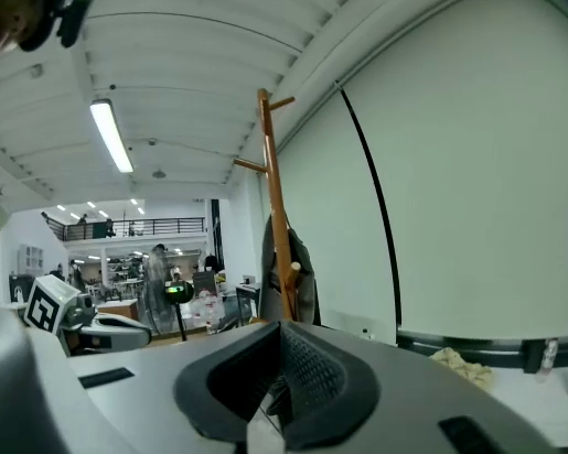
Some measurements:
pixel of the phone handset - not visible
